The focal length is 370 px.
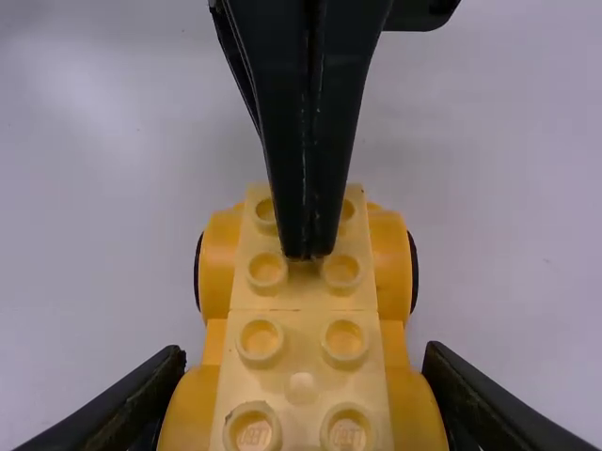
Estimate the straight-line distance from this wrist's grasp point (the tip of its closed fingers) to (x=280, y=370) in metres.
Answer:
0.024

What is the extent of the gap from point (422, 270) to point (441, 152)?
0.216ft

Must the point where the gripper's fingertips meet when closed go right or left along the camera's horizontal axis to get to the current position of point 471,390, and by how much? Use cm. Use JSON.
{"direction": "right", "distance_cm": 3.1}

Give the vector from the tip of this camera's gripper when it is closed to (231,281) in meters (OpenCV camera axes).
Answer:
(-0.019, -0.022, 0.000)

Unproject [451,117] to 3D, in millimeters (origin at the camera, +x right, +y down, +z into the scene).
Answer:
(75, -56, 184)

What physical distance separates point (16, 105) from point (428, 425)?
0.815 ft

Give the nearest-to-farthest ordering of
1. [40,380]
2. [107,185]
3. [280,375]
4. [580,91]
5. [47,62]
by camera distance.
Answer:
[280,375] → [40,380] → [107,185] → [580,91] → [47,62]

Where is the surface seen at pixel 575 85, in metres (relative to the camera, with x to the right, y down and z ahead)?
(0.148, -0.078, 0.199)

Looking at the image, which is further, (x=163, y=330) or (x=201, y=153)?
(x=201, y=153)

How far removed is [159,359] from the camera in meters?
0.082

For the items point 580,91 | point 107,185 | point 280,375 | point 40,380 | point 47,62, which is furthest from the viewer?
point 47,62

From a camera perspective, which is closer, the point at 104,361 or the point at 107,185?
the point at 104,361

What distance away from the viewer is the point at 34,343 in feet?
0.386

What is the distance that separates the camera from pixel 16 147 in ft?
0.588

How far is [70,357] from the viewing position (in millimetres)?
115

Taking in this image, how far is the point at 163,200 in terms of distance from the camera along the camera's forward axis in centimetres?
15.4

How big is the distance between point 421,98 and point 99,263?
0.564ft

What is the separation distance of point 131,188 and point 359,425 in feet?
0.447

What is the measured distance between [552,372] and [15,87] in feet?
0.954

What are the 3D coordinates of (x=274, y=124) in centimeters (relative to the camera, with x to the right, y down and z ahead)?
(-0.5, -1.8, 6.4)

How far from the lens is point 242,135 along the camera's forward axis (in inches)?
7.06

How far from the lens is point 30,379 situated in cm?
11.1

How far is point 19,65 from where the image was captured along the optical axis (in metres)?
0.229

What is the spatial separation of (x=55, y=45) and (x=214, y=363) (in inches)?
10.35

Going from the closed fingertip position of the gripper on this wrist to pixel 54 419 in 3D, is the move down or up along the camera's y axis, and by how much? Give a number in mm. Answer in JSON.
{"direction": "down", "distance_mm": 19}

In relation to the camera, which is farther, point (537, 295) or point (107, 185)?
point (107, 185)

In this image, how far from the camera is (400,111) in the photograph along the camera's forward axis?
0.188 m
